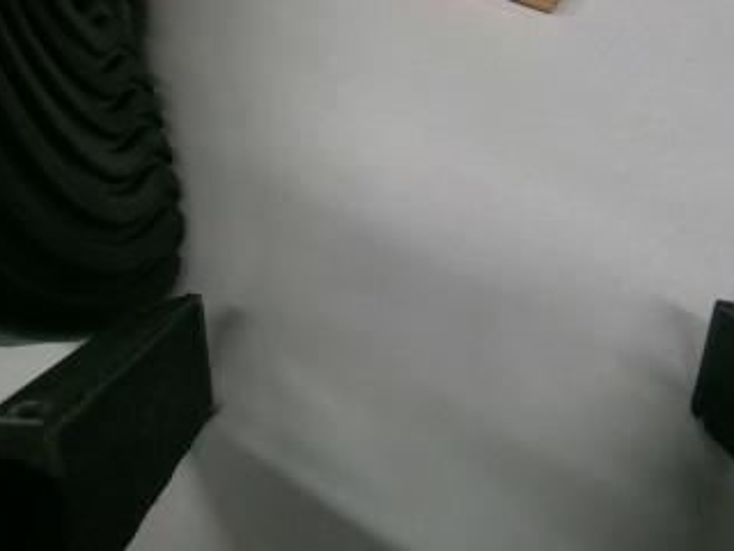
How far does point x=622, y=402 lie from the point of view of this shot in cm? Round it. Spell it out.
ten centimetres

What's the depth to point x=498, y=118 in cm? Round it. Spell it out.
thirteen centimetres

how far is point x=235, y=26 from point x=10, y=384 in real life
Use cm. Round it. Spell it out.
twelve centimetres

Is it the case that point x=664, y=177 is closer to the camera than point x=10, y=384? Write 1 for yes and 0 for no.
0

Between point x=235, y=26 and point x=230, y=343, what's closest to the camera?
point x=230, y=343

